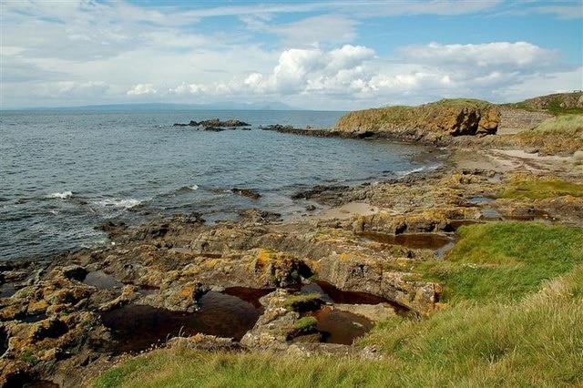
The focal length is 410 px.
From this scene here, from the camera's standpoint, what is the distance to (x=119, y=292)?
23875 millimetres

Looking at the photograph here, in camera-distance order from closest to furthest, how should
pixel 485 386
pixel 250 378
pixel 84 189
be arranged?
pixel 485 386 → pixel 250 378 → pixel 84 189

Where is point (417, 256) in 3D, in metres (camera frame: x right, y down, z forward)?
(8.30, 4.10, 26.94)

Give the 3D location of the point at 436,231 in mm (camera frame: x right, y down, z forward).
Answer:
(11971, 3115, 33750)

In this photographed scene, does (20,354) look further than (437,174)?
No

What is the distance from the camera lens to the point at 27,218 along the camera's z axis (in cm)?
4116

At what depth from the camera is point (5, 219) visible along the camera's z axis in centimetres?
4038

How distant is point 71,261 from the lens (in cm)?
3003

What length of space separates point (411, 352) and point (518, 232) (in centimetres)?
1830

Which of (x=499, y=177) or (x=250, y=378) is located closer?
(x=250, y=378)

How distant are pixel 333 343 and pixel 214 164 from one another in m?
63.7

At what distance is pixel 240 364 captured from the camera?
11.5 m

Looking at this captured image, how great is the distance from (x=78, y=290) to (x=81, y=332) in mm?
4999

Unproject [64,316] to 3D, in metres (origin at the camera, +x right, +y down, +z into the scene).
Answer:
(-10.98, 5.92, 19.80)

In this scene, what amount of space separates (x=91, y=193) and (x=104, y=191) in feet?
5.09

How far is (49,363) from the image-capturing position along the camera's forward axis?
1700cm

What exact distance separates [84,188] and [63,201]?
6933mm

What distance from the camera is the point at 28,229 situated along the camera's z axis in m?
37.8

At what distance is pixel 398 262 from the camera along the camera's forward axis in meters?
24.2

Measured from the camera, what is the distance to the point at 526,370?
23.3 ft

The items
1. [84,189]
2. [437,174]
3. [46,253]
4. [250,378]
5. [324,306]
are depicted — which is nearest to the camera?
[250,378]

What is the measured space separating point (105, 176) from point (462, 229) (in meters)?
52.8
